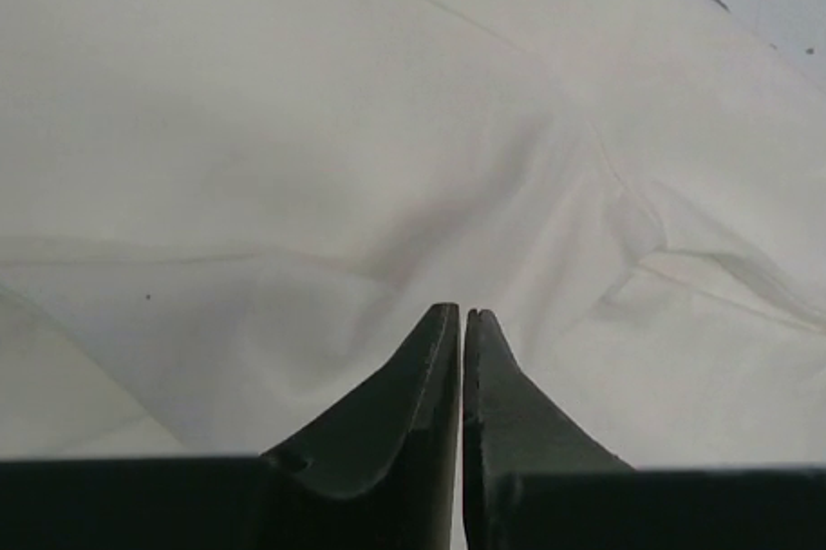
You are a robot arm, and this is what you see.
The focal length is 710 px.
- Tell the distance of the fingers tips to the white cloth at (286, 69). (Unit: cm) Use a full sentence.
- The white cloth at (286, 69) lies roughly 10.1 centimetres from the fingertips.
